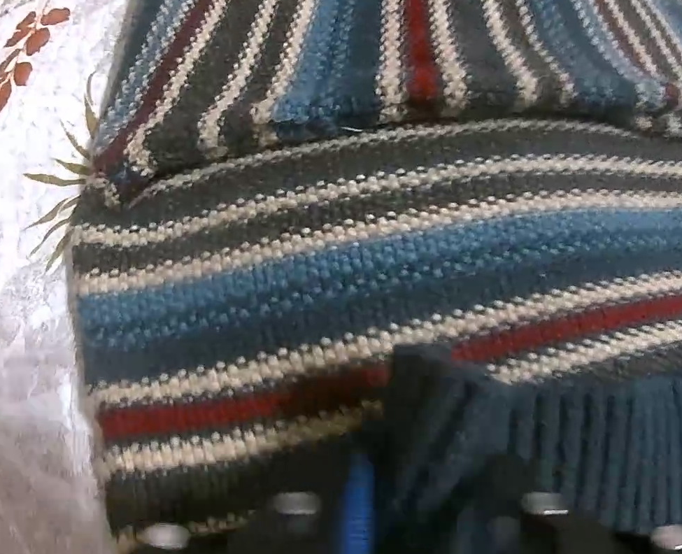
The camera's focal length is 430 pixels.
The distance from the camera to the spot at pixel (205,378) minus the distance to the spot at pixel (410,457) comes out to 2.5 cm.
The depth of the spot at pixel (277,469) is 11.9 cm.
The actual distance between the spot at pixel (150,378) and the spot at pixel (233,116) is close to 9.8 cm.
In the real scene, the spot at pixel (410,457) and the spot at pixel (277,469) are separated by 4.3 cm, point to point.
Relative to the camera, the spot at pixel (106,513) sits at a depth of 11.5 cm.
The nearer to the camera, of the spot at pixel (150,378) and the spot at pixel (233,116), is the spot at pixel (150,378).
As the crow flies, the spot at pixel (254,467) to the spot at pixel (106,513) is 6.1 cm.
